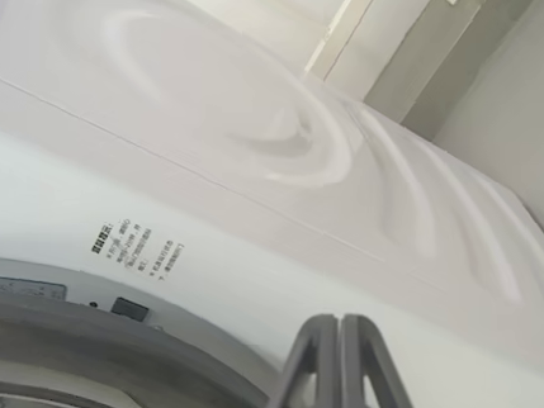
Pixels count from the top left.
The camera sees the spot at (291, 18) at a depth of 111.4 centimetres.
The picture puts the spot at (98, 345) at a depth of 32.9 centimetres.
The spot at (117, 63) sits 43.7 centimetres from the camera.
The distance between the lens and the spot at (317, 286) is 36.5 centimetres.
Seen from the camera, the spot at (255, 286) lies at a depth of 36.3 centimetres.
The distance of the spot at (255, 286) from the spot at (159, 37) is about 25.9 centimetres.
